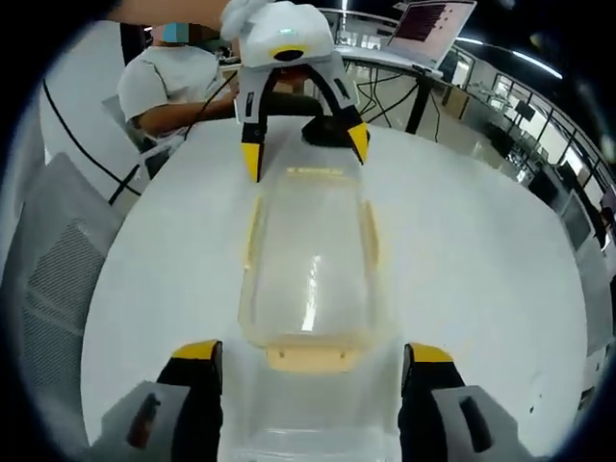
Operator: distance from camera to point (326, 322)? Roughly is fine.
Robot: 0.15 m
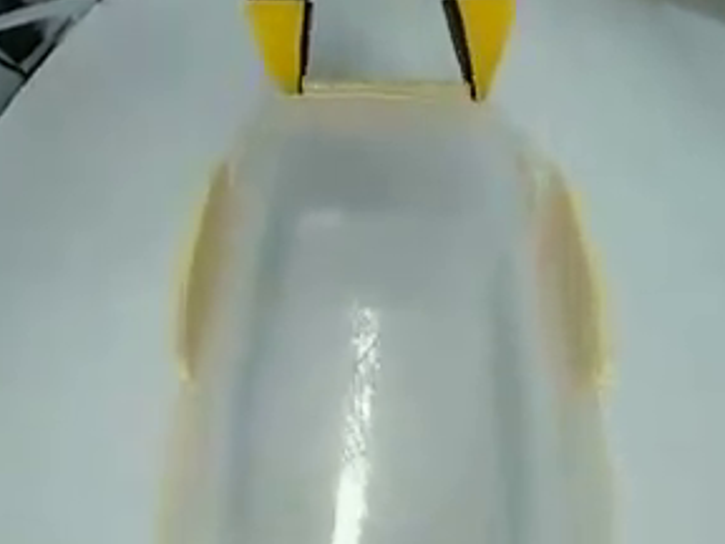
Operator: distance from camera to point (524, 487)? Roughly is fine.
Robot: 0.18 m
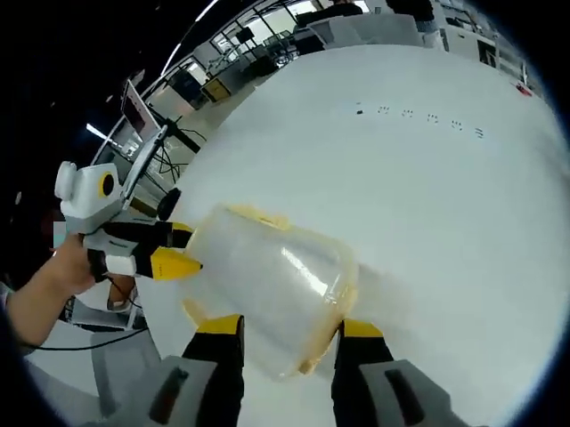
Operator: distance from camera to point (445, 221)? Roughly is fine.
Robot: 0.13 m
